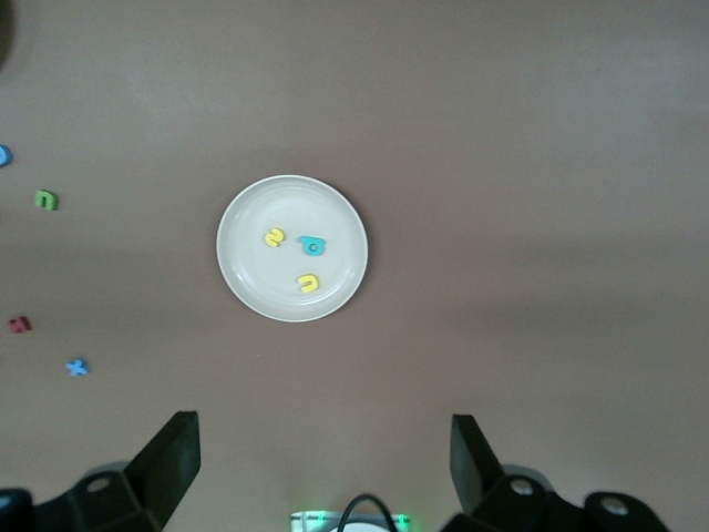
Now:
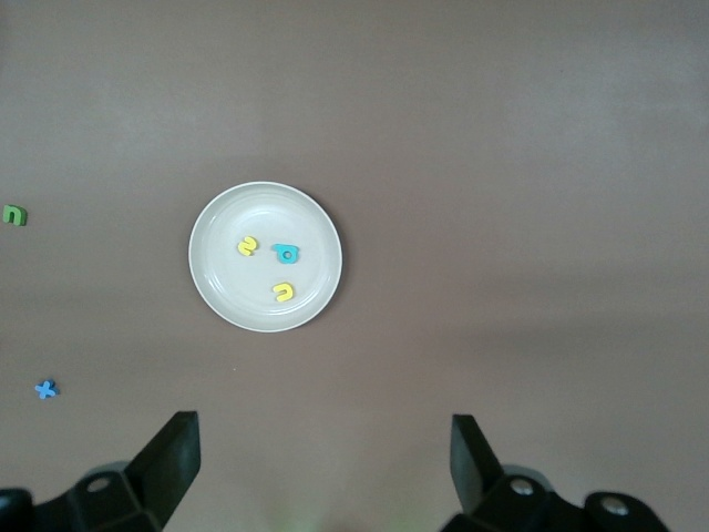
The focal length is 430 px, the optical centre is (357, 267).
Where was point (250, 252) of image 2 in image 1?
[277, 243]
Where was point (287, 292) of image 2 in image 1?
[312, 283]
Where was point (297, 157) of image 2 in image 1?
[326, 151]
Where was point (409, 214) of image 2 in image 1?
[435, 210]
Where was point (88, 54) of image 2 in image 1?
[118, 40]
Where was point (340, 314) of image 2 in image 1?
[363, 306]
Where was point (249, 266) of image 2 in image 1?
[276, 257]
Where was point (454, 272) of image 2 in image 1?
[478, 268]
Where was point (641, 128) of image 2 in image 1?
[677, 130]
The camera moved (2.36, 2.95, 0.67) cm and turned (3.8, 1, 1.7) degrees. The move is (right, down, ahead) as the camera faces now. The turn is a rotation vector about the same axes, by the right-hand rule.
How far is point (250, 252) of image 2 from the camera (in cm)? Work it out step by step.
Same point in image 1: (277, 243)
Lens distortion: small
With the camera's turn undone = (277, 243) rotated by (-3.8, -1, -1.7) degrees = (269, 274)
Disparity in y = 274 - 252 = 22 px
Pixels from centre = 274 - 267 = 7 px
Depth = (focal length * move down - pixels from centre * move ahead) / disparity = (430 * 2.95 - 7 * 0.67) / 22 = (1268.5 - 4.69) / 22 = 1263.81 / 22 = 57.4 cm
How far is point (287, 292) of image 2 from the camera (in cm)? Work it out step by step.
Same point in image 1: (312, 283)
Lens distortion: small
With the camera's turn undone = (312, 283) rotated by (-3.8, -1, -1.7) degrees = (305, 313)
Disparity in y = 313 - 292 = 21 px
Pixels from centre = 313 - 267 = 46 px
Depth = (focal length * move down - pixels from centre * move ahead) / disparity = (430 * 2.95 - 46 * 0.67) / 21 = (1268.5 - 30.82) / 21 = 1237.68 / 21 = 58.9 cm
